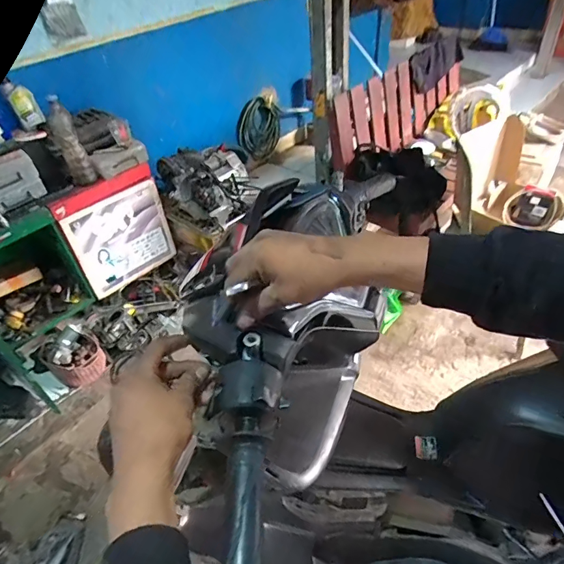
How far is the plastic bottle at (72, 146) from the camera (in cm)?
144.0
